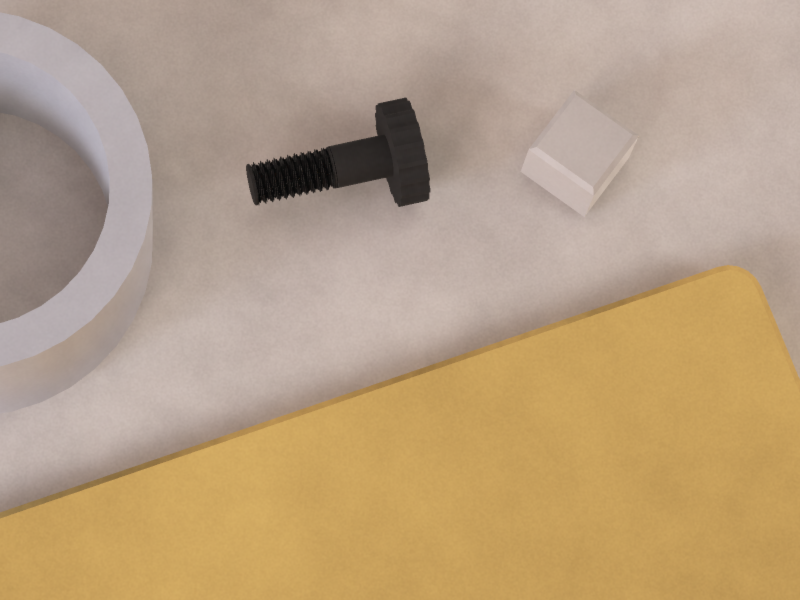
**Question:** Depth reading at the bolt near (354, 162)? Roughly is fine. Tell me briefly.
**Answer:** Somewhere near 80 cm.

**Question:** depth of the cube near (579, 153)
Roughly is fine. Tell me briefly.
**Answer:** Its depth is about 80 cm.

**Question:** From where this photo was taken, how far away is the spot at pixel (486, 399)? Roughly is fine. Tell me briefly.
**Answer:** It's 79 cm away.

